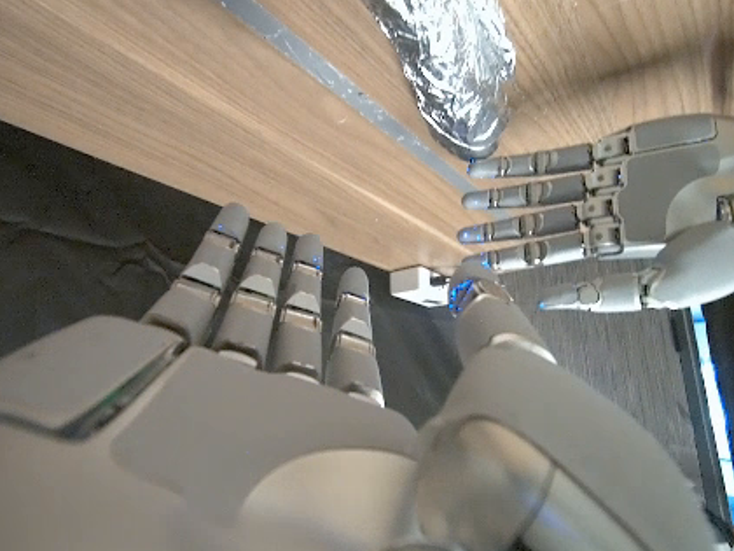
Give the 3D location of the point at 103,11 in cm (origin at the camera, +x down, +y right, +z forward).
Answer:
(-15.9, -17.3, 24.5)

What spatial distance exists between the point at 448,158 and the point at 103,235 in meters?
0.38

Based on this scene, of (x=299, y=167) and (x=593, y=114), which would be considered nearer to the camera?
(x=593, y=114)

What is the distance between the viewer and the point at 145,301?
0.42 metres

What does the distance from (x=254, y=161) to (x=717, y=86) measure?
1.326 feet

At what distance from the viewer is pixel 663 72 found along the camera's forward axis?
12.26 inches

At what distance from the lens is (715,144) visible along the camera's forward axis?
271mm

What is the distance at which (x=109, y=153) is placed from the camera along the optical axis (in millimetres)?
388

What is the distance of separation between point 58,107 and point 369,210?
34.2 centimetres

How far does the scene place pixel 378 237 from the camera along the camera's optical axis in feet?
2.02

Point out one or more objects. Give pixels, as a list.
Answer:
- foil [439,34]

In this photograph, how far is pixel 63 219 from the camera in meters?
0.38

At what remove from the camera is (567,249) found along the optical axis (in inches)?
12.14

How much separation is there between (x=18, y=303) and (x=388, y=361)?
538 millimetres

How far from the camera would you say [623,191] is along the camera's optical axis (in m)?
0.29

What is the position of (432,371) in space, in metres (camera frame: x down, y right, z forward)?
(0.183, 0.131, 0.805)

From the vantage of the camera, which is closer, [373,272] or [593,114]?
[593,114]

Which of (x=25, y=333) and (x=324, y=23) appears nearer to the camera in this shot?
(x=324, y=23)
